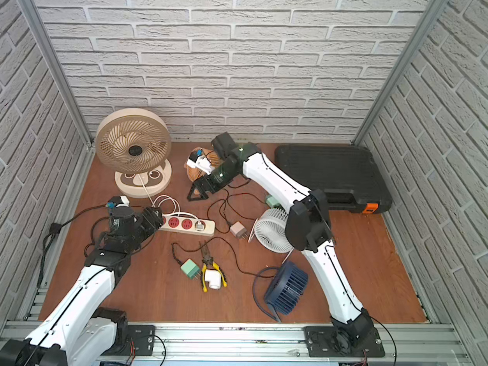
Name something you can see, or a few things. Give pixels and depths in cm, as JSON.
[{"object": "green plug adapter", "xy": [189, 267], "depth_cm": 85.8}, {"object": "white plug adapter", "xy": [213, 276], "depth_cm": 84.2}, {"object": "pink plug adapter", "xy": [238, 229], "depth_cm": 94.6}, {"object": "navy fan black cable", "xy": [270, 267], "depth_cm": 88.6}, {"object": "thin black fan cable", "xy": [180, 263], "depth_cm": 87.8}, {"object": "navy blue desk fan", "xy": [286, 288], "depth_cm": 72.0}]
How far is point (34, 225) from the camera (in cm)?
89.3
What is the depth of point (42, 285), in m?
0.870
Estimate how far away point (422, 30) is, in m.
0.870
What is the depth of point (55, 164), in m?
1.010
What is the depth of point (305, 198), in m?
0.634
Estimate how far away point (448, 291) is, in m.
0.796
